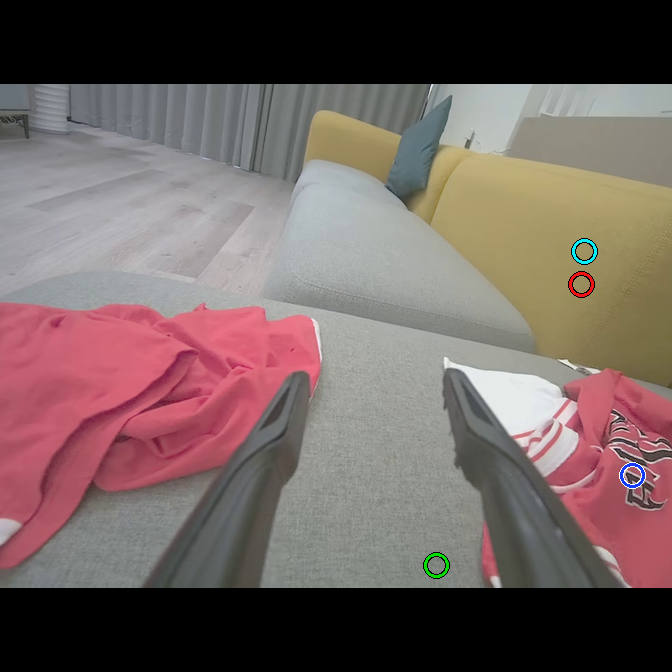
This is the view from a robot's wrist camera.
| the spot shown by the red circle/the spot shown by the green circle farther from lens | spot shown by the red circle |
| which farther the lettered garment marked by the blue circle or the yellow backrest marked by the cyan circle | yellow backrest |
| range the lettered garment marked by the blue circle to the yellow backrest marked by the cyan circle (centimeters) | 59.6 |
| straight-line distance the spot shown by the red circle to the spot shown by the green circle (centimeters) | 68.5 |
